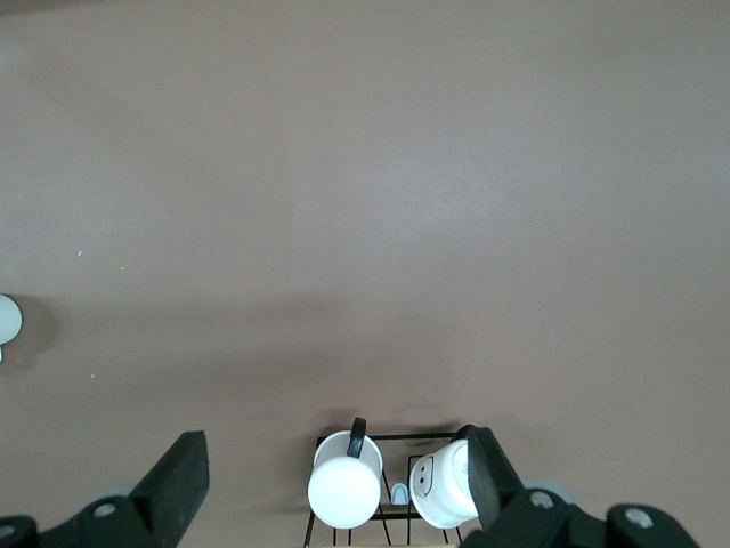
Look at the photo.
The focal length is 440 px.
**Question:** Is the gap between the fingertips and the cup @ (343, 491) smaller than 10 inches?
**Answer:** No.

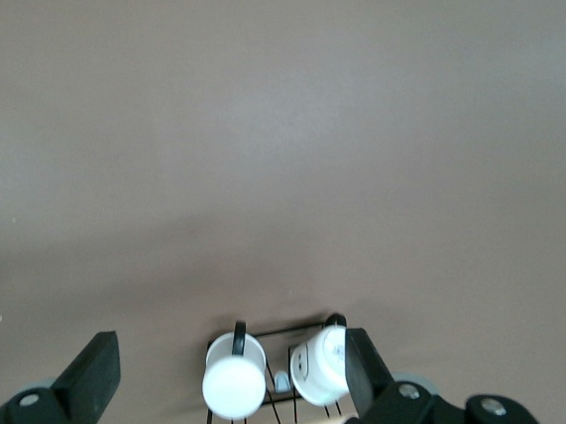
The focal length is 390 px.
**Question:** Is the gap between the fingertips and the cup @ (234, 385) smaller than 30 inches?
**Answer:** Yes.

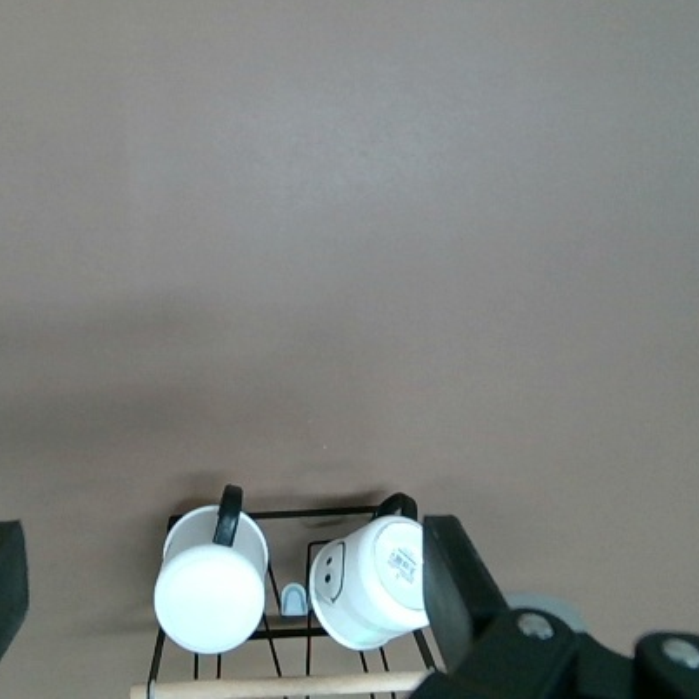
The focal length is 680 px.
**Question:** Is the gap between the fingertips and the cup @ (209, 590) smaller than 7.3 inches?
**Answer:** No.

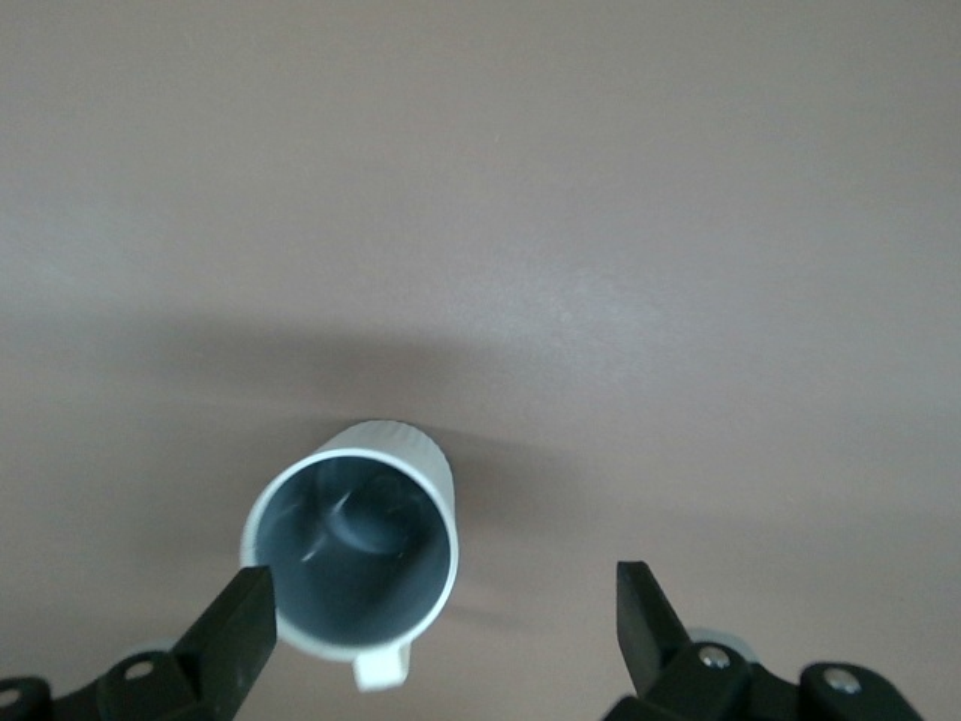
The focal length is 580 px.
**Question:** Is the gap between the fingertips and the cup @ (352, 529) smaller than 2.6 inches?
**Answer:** No.

